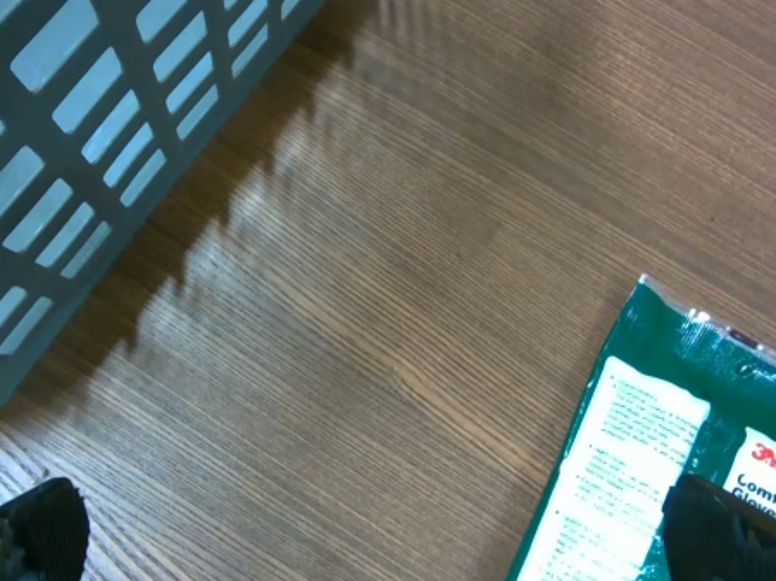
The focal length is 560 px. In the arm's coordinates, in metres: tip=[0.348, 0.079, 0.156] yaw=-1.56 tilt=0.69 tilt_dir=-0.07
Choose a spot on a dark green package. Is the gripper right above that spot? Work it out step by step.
Dark green package: pixel (700, 406)
Going straight down, the gripper lands at: (352, 466)
Error right in the picture ≈ 0.165 m
Error up in the picture ≈ 0.029 m
Picture right, in the arm's axes = (cos(yaw), sin(yaw)) = (cos(-1.56), sin(-1.56)) = (0.011, -1.000)
Picture up, in the arm's axes = (-sin(yaw), cos(yaw)) = (1.000, 0.011)
Move = error right × picture right + error up × picture up = 0.165 × (0.011, -1.000) + 0.029 × (1.000, 0.011) = (0.031, -0.165) m
Target = tip + move = (0.348, 0.079) + (0.031, -0.165) = (0.379, -0.086) m
Distance to move = √(0.031² + (-0.165)²) = 0.168 m
Lined up (within 0.02 m)? 0.168 ≥ 0.02, so no
